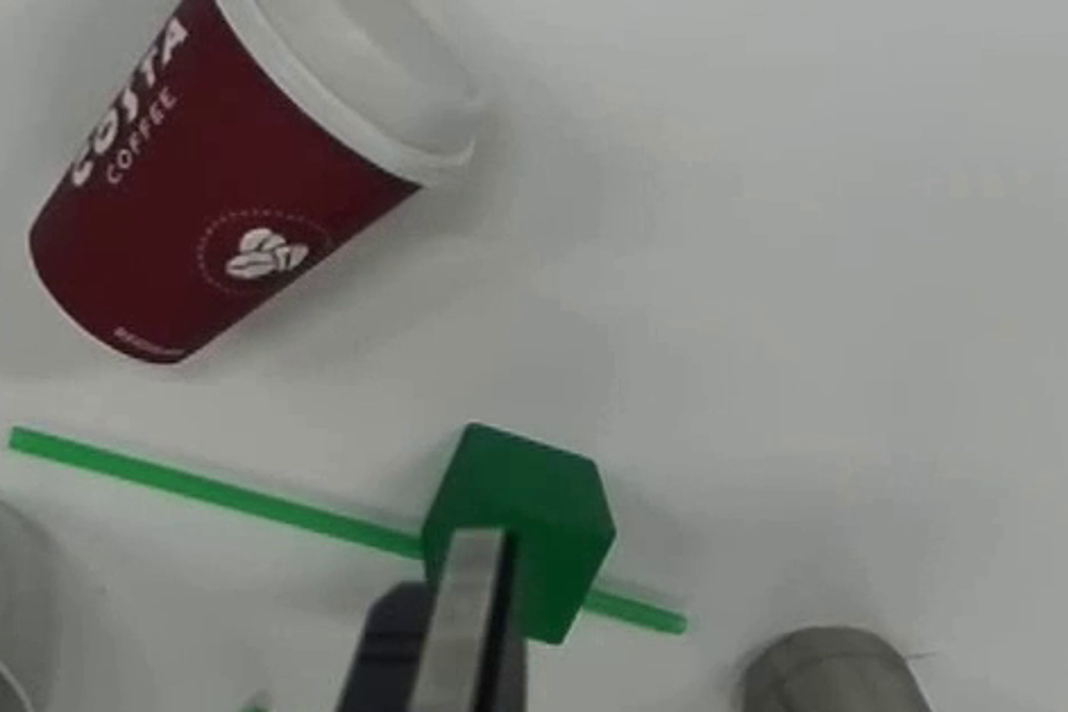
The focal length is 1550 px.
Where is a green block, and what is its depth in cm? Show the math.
Location: (520, 486)
Edges: (435, 492), (599, 566)
Size in the image = √((599 - 435)² + (566 - 492)²) = 180 px
Actual size ≈ 6.1 cm
Depth = focal length × actual size / size in the image = 1550 × 6.1 / 180 = 52.5 cm
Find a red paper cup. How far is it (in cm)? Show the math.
Location: (298, 107)
Edges: (161, 32), (316, 263)
Size in the image = √((316 - 161)² + (263 - 32)²) = 278 px
Actual size ≈ 7.2 cm
Depth = focal length × actual size / size in the image = 1550 × 7.2 / 278 = 40.1 cm
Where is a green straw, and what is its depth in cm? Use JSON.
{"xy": [175, 481], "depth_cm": 53.0}
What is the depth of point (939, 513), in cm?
59.6
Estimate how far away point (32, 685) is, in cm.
46.2
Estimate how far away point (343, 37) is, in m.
0.394
